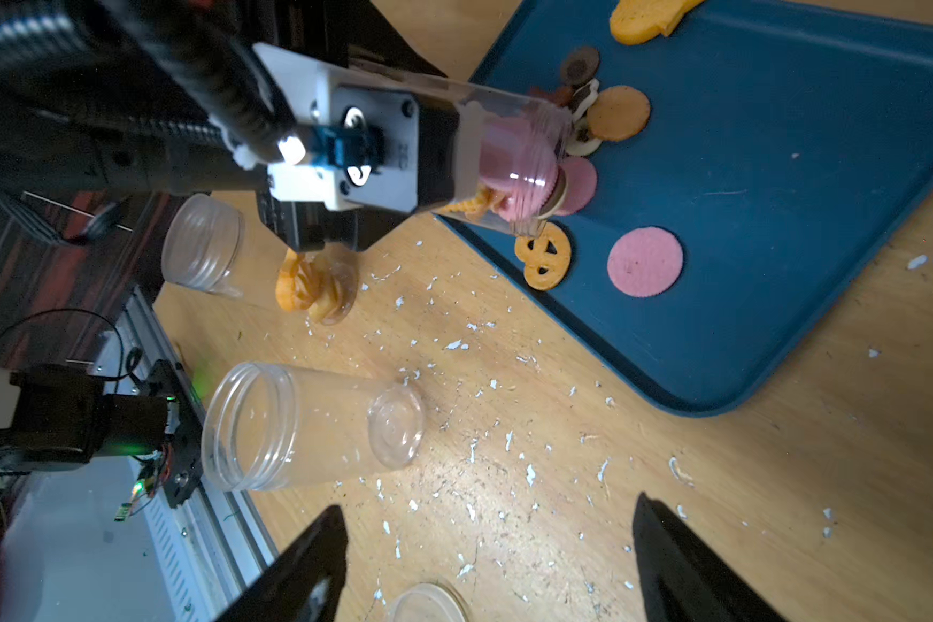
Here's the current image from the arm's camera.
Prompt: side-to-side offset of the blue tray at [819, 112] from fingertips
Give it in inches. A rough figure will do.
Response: 7 inches to the right

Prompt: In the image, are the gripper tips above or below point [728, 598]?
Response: above

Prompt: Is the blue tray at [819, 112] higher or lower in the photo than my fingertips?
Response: higher

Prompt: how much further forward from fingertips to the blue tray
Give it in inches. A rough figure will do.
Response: about 6 inches

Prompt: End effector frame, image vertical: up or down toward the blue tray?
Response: up

